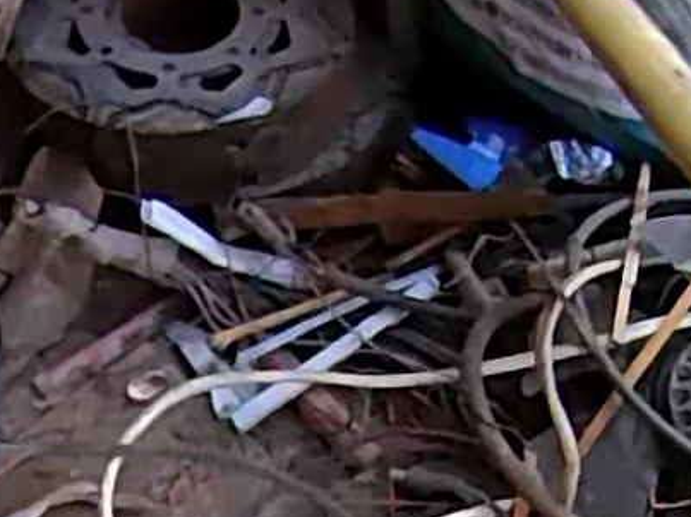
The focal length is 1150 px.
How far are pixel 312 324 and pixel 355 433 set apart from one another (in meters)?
0.06

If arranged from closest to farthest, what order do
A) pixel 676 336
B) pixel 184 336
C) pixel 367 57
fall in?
1. pixel 676 336
2. pixel 184 336
3. pixel 367 57

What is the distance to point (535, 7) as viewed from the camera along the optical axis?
0.56 meters

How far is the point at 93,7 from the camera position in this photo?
1.903 feet

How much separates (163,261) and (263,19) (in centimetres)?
13.0

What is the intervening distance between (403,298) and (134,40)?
18.0 centimetres

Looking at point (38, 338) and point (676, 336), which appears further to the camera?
point (38, 338)

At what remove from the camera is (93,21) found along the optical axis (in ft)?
1.91

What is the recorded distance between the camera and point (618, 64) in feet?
1.17

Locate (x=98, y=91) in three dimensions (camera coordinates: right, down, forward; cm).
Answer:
(-11.2, -7.6, 54.3)

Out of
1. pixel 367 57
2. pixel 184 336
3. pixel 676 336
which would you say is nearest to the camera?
pixel 676 336

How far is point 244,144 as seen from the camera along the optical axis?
1.773 ft

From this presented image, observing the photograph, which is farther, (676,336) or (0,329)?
(0,329)

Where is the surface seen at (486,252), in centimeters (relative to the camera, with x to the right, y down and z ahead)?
(7.3, -0.3, 59.6)

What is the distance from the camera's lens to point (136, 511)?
1.736ft

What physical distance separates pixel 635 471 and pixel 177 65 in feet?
0.94

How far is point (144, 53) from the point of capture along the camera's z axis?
56.2cm

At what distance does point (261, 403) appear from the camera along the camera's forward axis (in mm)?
551

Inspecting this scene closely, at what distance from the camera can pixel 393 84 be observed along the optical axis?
66.6 cm

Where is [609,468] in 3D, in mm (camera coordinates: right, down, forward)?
(120, 96, 512)

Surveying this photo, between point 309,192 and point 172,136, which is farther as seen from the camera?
point 309,192

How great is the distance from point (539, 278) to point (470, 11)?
0.14 metres

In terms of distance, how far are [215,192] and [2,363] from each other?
13.6 centimetres
